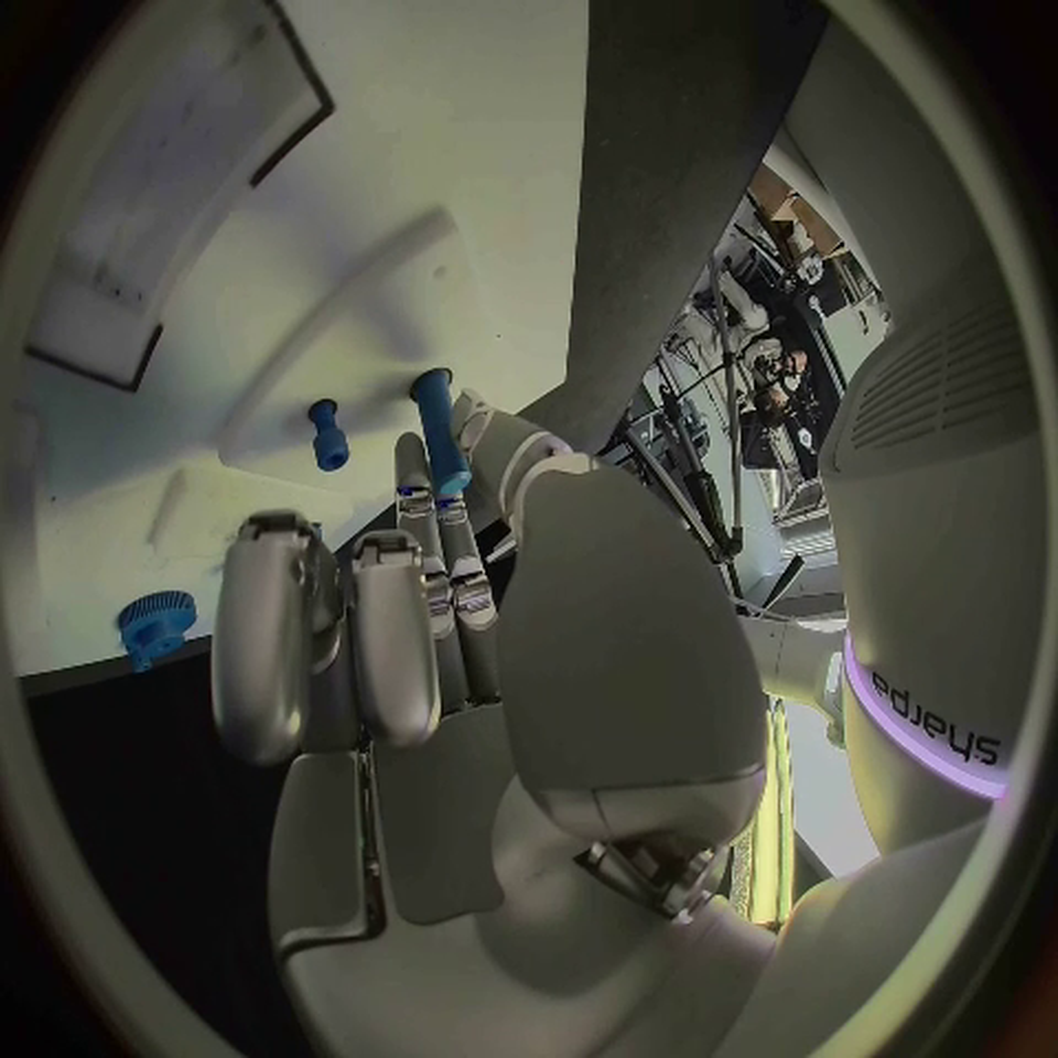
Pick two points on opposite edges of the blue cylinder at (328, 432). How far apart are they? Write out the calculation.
Actual span: about 2.3 cm
Opposite edges: (324, 399), (333, 469)
Span in pixels = sqrt((333 - 324)^2 + (469 - 399)^2) = 71 px
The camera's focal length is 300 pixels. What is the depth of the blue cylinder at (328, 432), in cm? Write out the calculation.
Depth = focal length * actual span / span in pixels = 300 * 2.3 / 71 = 9.7 cm
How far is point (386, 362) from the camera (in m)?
0.103
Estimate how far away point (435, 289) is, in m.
0.091
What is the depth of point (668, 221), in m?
0.118
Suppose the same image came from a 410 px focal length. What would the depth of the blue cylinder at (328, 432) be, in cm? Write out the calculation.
Depth = focal length * actual span / span in pixels = 410 * 2.3 / 71 = 13.3 cm
